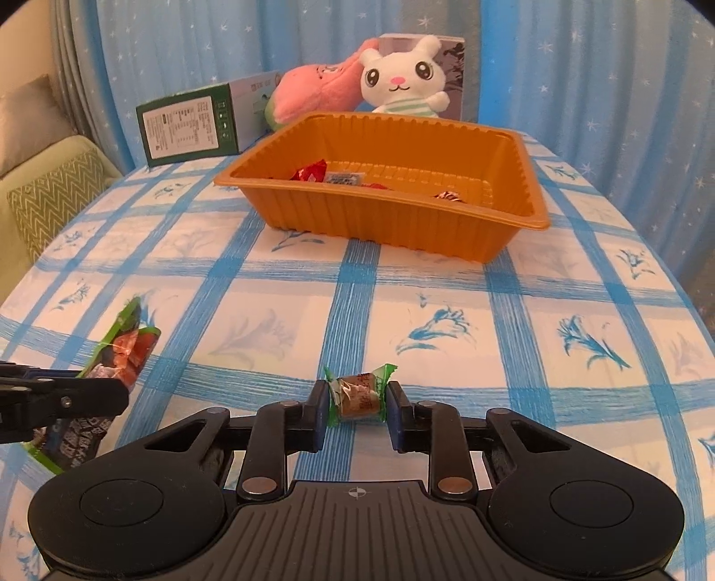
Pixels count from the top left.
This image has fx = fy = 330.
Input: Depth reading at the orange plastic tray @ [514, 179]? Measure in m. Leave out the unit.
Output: 0.275
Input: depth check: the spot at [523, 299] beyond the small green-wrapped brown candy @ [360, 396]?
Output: Yep
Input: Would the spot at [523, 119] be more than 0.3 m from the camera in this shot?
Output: Yep
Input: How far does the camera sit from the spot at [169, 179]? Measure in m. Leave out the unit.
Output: 0.432
